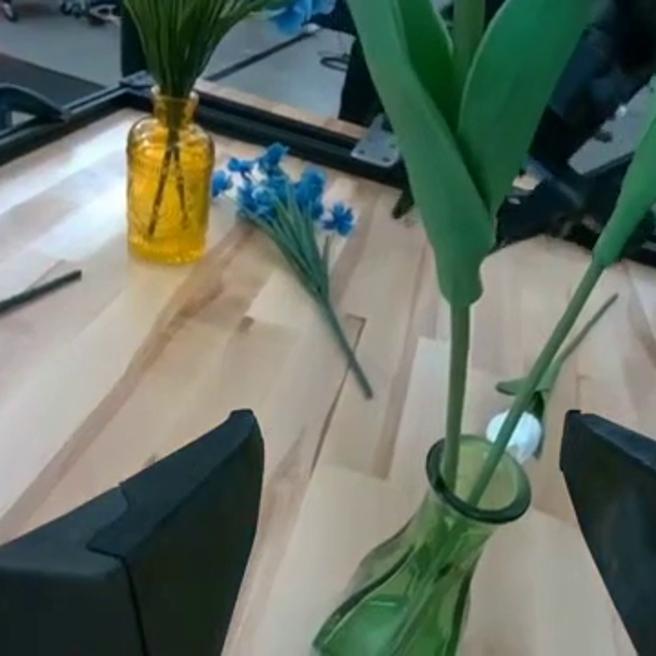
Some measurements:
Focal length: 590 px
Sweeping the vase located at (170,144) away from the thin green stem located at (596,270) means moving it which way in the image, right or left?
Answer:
Left.
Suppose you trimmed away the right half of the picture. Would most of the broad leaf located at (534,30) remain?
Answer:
No.
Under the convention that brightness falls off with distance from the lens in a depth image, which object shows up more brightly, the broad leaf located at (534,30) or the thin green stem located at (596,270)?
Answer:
The broad leaf.
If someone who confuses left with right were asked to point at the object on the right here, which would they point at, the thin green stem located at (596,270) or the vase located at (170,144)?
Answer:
The vase.
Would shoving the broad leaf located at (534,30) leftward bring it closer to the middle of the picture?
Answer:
Yes.
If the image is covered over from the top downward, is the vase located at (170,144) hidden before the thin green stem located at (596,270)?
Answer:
Yes.
